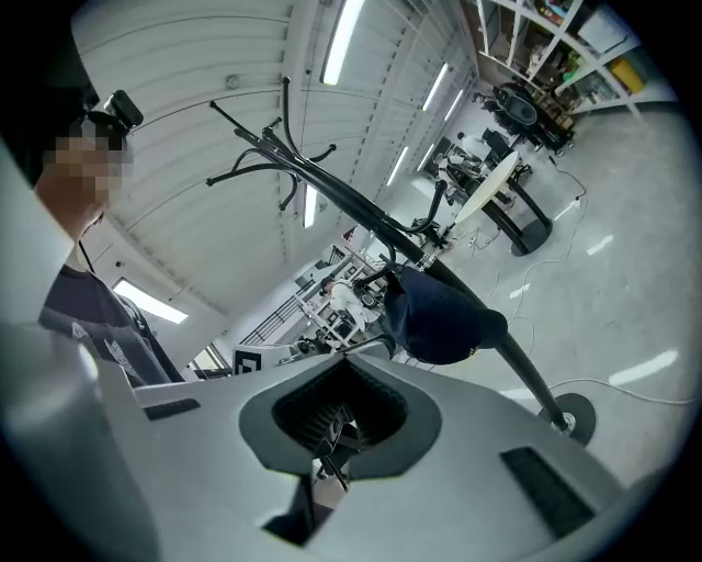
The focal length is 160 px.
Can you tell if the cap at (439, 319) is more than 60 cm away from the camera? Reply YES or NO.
NO
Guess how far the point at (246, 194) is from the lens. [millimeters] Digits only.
1786
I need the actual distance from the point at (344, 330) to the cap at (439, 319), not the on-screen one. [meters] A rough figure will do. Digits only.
3.11
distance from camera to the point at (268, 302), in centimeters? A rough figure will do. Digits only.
481
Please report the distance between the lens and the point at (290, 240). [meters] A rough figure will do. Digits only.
3.10
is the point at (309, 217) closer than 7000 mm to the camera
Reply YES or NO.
YES
